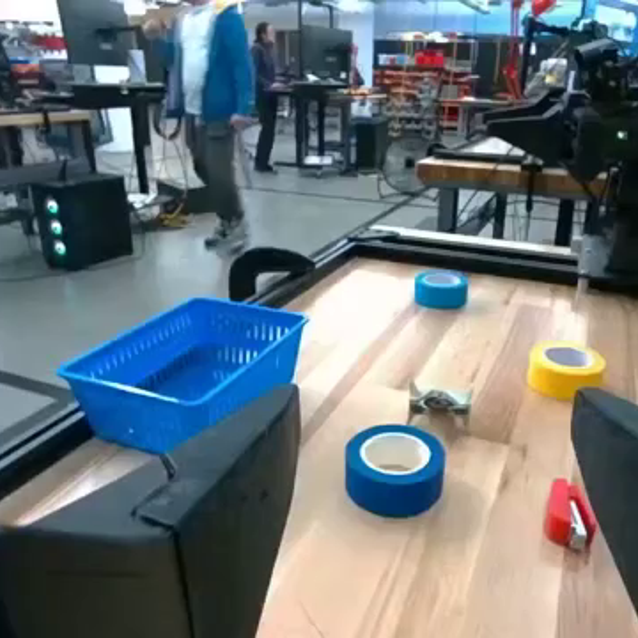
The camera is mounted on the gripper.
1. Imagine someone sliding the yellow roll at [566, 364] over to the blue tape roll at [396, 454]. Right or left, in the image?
left
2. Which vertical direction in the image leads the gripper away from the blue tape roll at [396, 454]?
up
